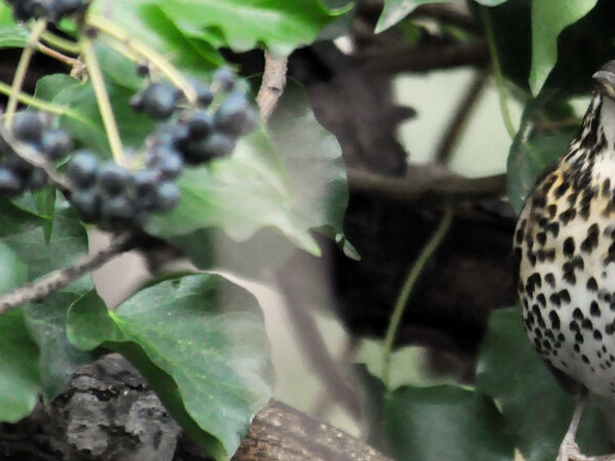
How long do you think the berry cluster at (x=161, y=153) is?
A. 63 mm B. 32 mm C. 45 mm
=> A.
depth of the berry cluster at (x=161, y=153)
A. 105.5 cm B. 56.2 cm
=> B.
